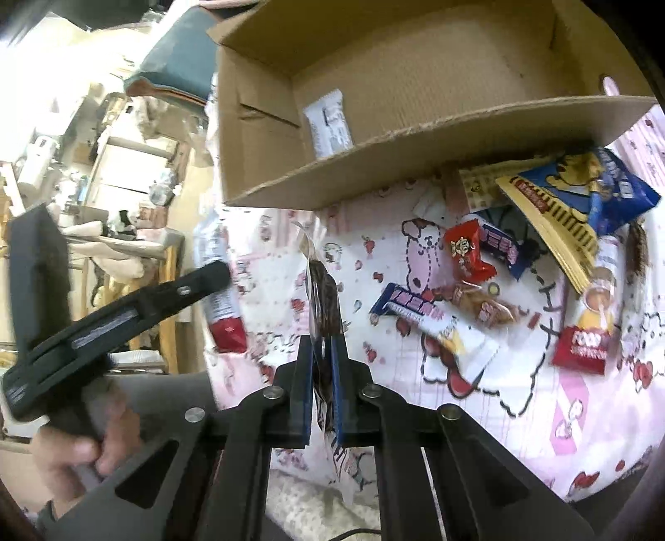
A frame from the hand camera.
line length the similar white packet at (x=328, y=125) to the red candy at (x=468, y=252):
16 centimetres
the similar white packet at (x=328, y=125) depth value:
20 centimetres
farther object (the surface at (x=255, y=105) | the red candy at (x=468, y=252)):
the surface at (x=255, y=105)
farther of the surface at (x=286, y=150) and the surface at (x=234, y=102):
the surface at (x=286, y=150)
